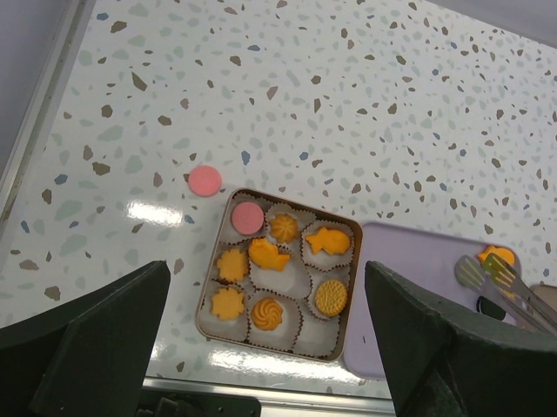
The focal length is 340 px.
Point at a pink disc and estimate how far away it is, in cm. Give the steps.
Position in the image: (248, 216)
Opposite edges: (236, 206), (259, 229)
Size in pixels = sqrt((259 - 236)^2 + (229 - 206)^2) = 33 px
Real size: about 4.3 cm
Depth = focal length * real size / size in pixels = 340 * 4.3 / 33 = 44.3 cm
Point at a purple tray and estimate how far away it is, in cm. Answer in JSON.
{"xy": [424, 256], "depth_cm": 52.5}
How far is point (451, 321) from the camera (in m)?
0.082
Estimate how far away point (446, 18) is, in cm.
64.8
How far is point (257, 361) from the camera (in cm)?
43.8
